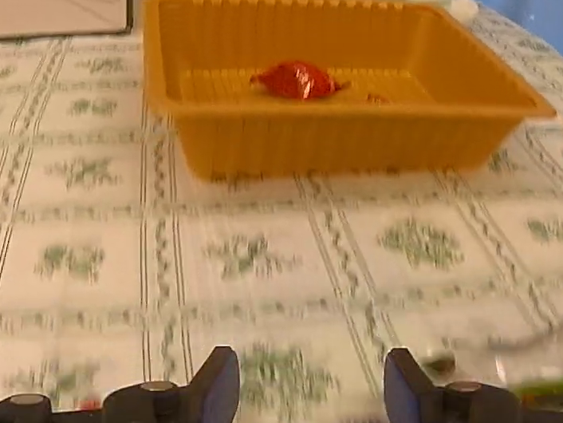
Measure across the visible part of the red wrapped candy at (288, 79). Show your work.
Actual span ≈ 6.9 cm
Opposite edges: (256, 75), (343, 86)
Span in the image = √((343 − 256)² + (86 − 75)²) = 88 px
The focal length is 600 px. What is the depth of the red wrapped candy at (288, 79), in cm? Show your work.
Distance from the camera = focal length × actual span ÷ span in the image = 600 × 6.9 ÷ 88 = 47.0 cm
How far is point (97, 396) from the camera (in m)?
0.241
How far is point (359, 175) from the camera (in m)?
0.406
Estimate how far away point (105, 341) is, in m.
0.266
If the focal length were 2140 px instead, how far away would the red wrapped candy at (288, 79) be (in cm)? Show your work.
Distance from the camera = focal length × actual span ÷ span in the image = 2140 × 6.9 ÷ 88 = 167.8 cm
